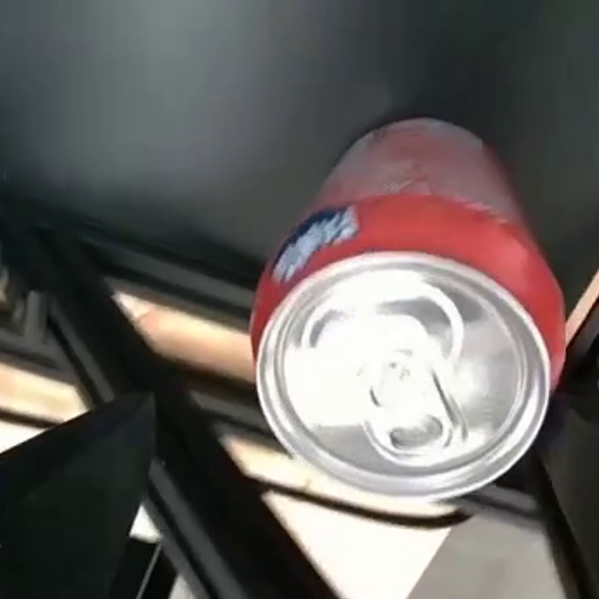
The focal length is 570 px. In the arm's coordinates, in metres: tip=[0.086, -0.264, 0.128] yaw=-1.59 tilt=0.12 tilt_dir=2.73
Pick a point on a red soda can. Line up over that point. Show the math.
Red soda can: at (406, 357)
Spot straight below the gripper: (344, 416)
Offset right in the image: about 0.010 m
Offset up in the image: about 0.016 m
Image right, in the arm's axes = (cos(yaw), sin(yaw)) = (cos(-1.59), sin(-1.59)) = (-0.019, -1.000)
Image up, in the arm's axes = (-sin(yaw), cos(yaw)) = (1.000, -0.019)
Move = offset right * image right + offset up * image up = 0.010 * (-0.019, -1.000) + 0.016 * (1.000, -0.019) = (0.016, -0.010) m
Goal = tip + move = (0.086, -0.264) + (0.016, -0.010) = (0.102, -0.274) m
Length of the move = sqrt(0.016^2 + (-0.010)^2) = 0.019 m
Lined up already (within 0.02 m)? 0.019 < 0.02, so yes
